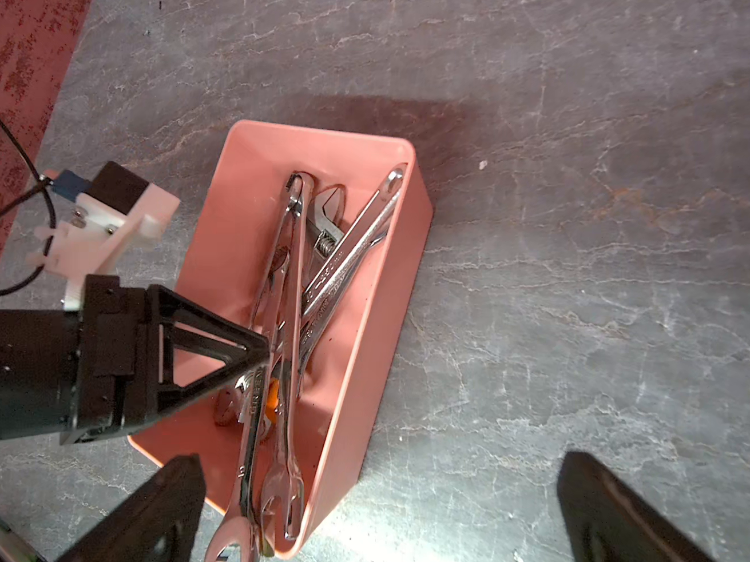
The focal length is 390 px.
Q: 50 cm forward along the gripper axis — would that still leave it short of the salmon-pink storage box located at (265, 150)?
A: No.
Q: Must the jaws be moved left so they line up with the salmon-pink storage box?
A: Yes.
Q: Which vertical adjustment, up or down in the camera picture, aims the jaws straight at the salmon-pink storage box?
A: Up.
